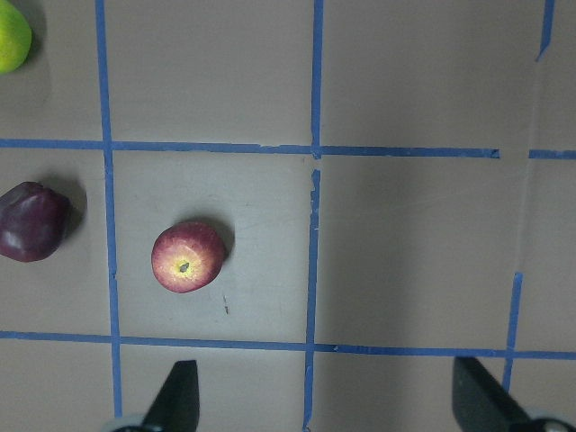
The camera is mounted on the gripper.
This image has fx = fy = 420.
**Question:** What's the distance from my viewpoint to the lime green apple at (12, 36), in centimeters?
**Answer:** 41.4 centimeters.

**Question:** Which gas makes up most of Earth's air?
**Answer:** nitrogen

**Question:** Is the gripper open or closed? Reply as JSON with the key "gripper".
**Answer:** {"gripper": "open"}

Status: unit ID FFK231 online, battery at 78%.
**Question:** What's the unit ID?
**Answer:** FFK231

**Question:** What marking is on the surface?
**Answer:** Blue lines form a grid across it, with some gaps.

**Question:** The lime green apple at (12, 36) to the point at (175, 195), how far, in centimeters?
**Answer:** 22.2 centimeters.

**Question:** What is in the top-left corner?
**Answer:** a round green fruit, partly in view

